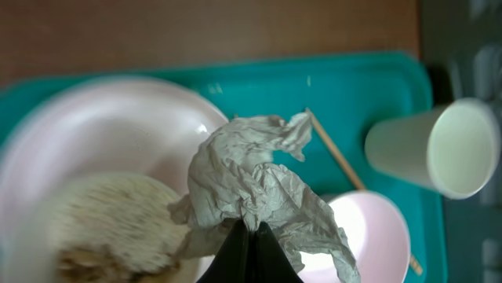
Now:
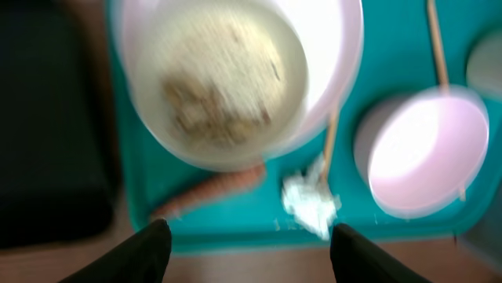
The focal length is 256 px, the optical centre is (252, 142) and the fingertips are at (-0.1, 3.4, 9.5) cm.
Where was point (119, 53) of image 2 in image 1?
out of view
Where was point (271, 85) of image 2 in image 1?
[170, 227]
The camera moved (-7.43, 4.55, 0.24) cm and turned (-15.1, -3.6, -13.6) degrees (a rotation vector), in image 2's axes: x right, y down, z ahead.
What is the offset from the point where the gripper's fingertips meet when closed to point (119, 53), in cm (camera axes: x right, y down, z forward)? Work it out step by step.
In image 1: out of view, so can't triangulate
Estimated depth ≈ 18.8 cm
Right of the camera = (x − centre x) × depth ÷ focal length = (119 − 252) × 18.8 ÷ 256 = -9.8 cm
Down from the camera = (y − centre y) × depth ÷ focal length = (53 − 142) × 18.8 ÷ 256 = -6.5 cm
From the fingertips = (right, down, depth) − fingertips = (-9.8, -6.5, 18.8) − (-0.1, 3.4, 9.5) = (-9.7, -9.9, 9.3) cm
Is that point where the fingertips would close? no
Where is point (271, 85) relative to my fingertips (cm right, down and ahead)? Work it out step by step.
In image 1: (170, 227)
Lens distortion: small
Without the rotation = (170, 227) rotated by (15.1, 3.6, 13.6) degrees = (181, 138)
Shift in x = 181 − 271 = -90 px
Pixels from centre = 181 − 252 = -71 px
Depth = (focal length × move right − pixels from centre × move ahead) ÷ shift = (256 × (-7.43) − (-71) × 0.24) ÷ (-90) = (-1902.08 − (-17.04)) ÷ (-90) = -1885.04 ÷ (-90) = 20.9 cm
Right of the camera = (x − centre x) × depth ÷ focal length = (271 − 252) × 20.9 ÷ 256 = 1.6 cm
Down from the camera = (y − centre y) × depth ÷ focal length = (85 − 142) × 20.9 ÷ 256 = -4.7 cm
From the fingertips = (right, down, depth) − fingertips = (1.6, -4.7, 20.9) − (-0.1, 3.4, 9.5) = (1.7, -8.1, 11.4) cm
Is that point where the fingertips would close? no
